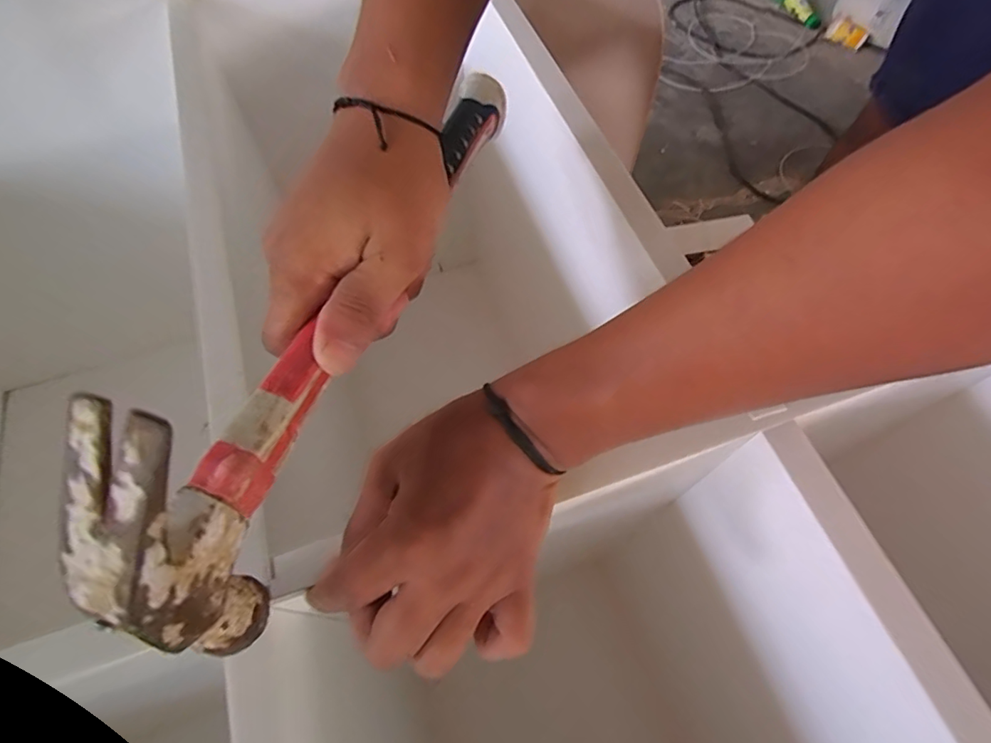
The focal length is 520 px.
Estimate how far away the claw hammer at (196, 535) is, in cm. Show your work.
Edges: (475, 71), (199, 650)
Real size parallel to the image plane ~ 30.4 cm
Size in the image = sqrt((475 - 199)**2 + (650 - 71)**2) = 641 px
Depth = focal length * real size / size in the image = 520 * 30.4 / 641 = 24.7 cm
